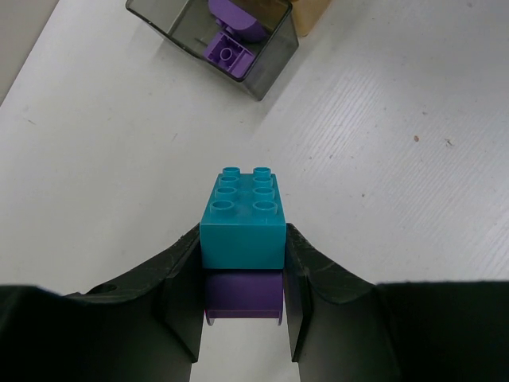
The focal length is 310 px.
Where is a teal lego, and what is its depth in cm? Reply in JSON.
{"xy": [242, 224], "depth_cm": 11.3}
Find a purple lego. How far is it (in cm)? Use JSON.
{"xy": [235, 294], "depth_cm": 12.5}
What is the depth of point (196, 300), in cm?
11.1
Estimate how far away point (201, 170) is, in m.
0.346
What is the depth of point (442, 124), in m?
0.281
